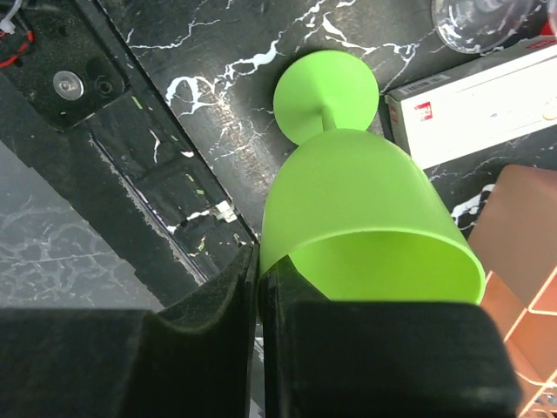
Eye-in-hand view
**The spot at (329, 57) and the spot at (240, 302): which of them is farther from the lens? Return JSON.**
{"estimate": "spot at (329, 57)"}

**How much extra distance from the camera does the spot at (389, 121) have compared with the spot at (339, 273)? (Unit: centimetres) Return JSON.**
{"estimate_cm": 11.0}

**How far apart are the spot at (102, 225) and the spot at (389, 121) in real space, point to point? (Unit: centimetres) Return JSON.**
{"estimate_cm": 25.7}

